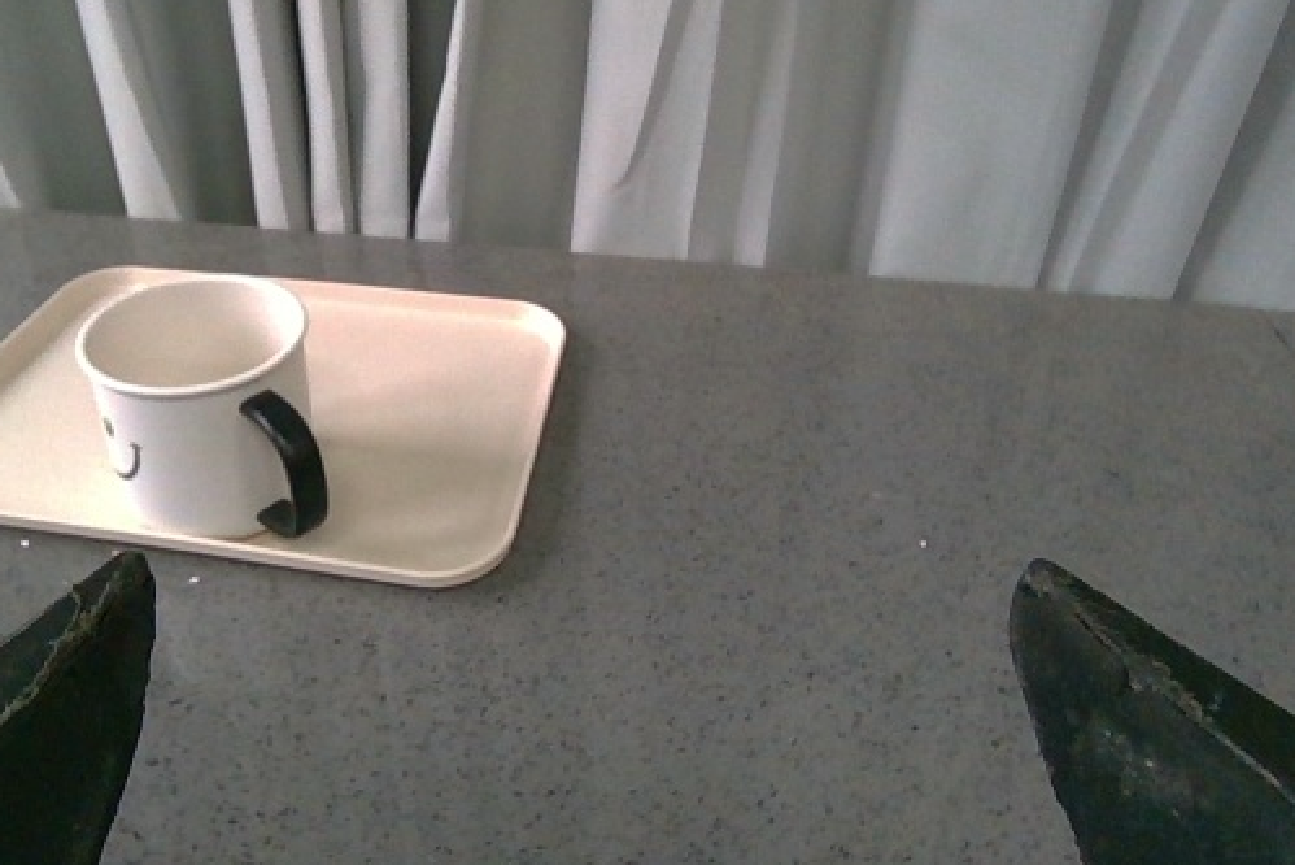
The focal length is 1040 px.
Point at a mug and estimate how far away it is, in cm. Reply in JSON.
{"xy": [195, 362], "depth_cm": 48.4}
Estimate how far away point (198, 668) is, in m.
0.393
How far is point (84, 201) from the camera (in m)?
0.775
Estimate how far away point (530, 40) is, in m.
0.632
